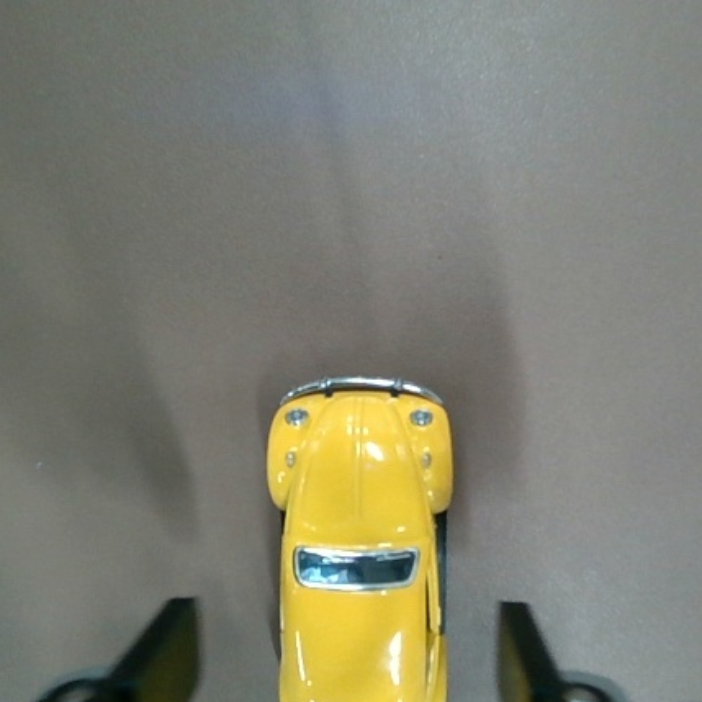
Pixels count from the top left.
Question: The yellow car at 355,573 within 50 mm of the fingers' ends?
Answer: Yes.

